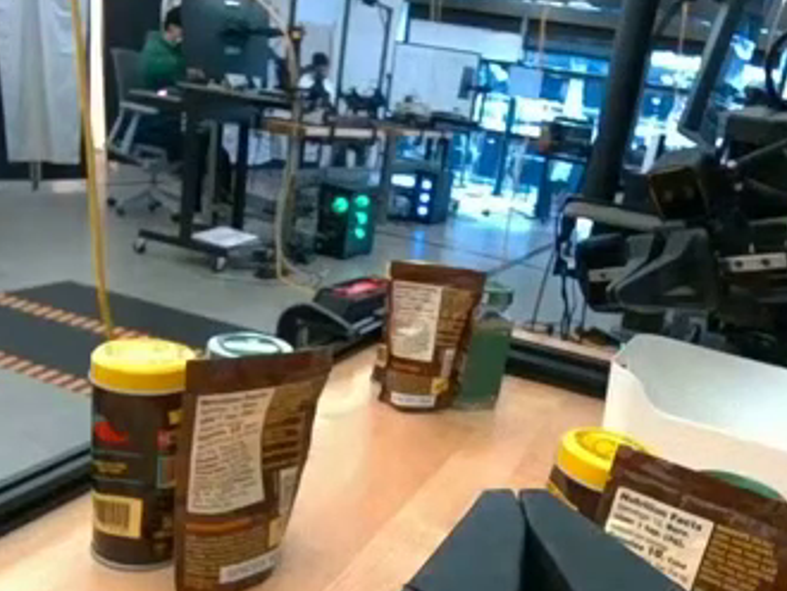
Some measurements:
To slide the yellow-lidded jar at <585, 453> away from the centre of the photo, which side of it should I push, left or right?
left

A crop window is centered on the yellow-lidded jar. To re-center it on the brown packet at <251, 394>, which way should it slide, right or left?
left

Which way should the camera pan to bring the yellow lid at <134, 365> to the centre of the view, left or right?
left

